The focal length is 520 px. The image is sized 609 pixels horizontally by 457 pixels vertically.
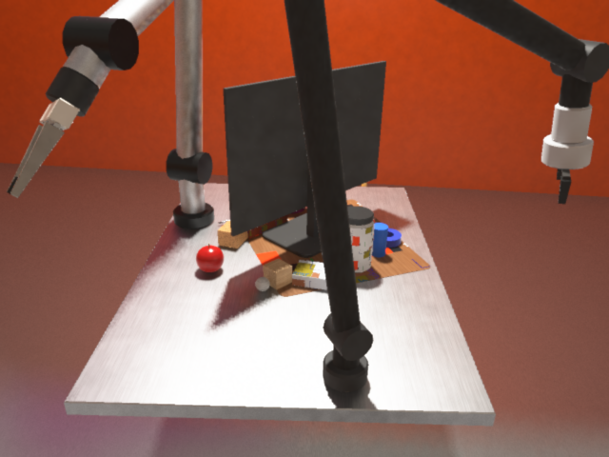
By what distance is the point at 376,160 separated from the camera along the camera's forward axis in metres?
1.431

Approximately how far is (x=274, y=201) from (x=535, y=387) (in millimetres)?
1466

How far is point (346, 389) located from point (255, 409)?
0.488 feet

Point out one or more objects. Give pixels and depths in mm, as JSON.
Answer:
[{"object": "box", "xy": [226, 237], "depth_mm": 1255}, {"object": "cylinder", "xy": [380, 240], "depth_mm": 1212}, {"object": "monitor", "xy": [282, 156], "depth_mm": 1158}]

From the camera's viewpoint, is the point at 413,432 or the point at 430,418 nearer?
the point at 430,418

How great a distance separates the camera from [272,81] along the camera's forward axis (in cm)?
106.6

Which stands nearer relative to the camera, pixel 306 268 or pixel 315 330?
pixel 315 330

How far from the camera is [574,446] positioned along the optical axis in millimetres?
1788

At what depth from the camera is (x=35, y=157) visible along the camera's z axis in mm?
792

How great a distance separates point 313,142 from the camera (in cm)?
64.2

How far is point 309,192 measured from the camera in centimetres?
125.4

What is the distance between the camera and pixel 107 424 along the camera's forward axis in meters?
1.841

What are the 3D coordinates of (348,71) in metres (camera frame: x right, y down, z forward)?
(0.105, -0.372, 1.227)

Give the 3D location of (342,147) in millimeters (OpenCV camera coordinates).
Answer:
(95, -205, 1302)

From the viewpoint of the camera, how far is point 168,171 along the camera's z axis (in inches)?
51.44

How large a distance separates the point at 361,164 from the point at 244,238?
37.4cm

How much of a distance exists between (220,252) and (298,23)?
2.185ft

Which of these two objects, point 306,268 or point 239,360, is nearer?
point 239,360
